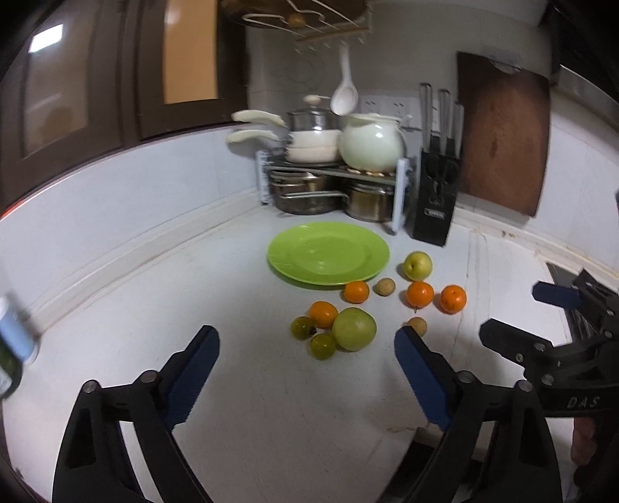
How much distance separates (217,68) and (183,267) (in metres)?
0.575

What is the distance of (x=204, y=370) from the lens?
8.9 cm

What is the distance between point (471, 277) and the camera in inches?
14.57

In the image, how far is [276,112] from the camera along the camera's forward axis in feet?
2.002

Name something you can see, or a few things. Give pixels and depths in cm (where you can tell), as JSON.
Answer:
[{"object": "bottle", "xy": [14, 337]}, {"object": "large green fruit", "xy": [354, 329], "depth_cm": 24.6}]

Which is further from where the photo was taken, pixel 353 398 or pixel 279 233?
pixel 279 233

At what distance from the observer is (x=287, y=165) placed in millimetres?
579

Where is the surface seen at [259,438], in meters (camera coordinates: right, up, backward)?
(-0.045, -0.167, -0.177)

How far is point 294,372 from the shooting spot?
244 mm

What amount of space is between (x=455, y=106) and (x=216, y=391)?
0.529 metres

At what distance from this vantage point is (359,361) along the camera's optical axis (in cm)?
25.1

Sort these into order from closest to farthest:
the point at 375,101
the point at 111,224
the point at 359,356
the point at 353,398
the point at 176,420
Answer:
1. the point at 176,420
2. the point at 353,398
3. the point at 359,356
4. the point at 111,224
5. the point at 375,101

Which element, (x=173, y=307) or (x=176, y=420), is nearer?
(x=176, y=420)

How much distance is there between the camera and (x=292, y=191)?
58.4 cm

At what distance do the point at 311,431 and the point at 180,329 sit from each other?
224 millimetres

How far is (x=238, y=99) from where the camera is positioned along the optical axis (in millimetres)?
576

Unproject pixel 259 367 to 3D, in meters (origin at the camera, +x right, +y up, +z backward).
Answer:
(-0.054, -0.120, -0.250)

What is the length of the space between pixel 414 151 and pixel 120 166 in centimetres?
72.2
